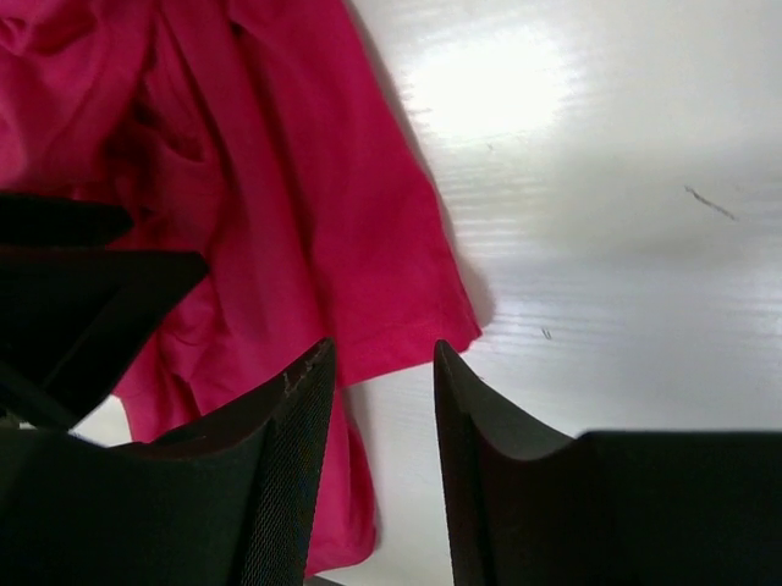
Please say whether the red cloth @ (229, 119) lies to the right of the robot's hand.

No

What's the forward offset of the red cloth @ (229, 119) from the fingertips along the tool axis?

10 centimetres

